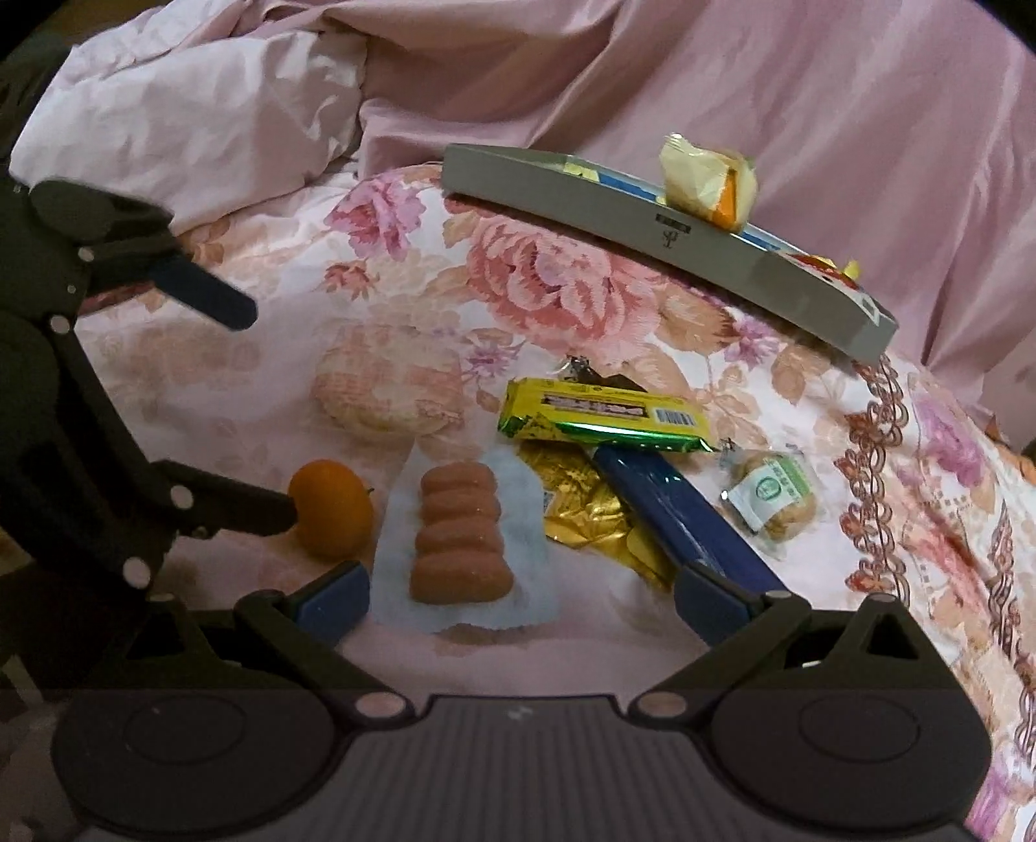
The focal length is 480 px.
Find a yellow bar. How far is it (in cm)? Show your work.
Position in the image: (601, 414)
Opposite edges: (502, 406), (709, 423)
Apparent size = √((709 − 502)² + (423 − 406)²) = 208 px
Real size ≈ 10.4 cm
Depth = focal length × real size / apparent size = 480 × 10.4 / 208 = 24.0 cm
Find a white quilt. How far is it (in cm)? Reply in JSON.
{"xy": [193, 116], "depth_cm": 22.3}
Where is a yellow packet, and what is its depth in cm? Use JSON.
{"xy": [705, 177], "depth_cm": 23.4}
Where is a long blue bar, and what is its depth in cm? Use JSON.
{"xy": [673, 518], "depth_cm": 18.1}
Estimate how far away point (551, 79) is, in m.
0.400
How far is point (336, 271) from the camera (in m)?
0.312
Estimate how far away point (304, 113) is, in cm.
33.1
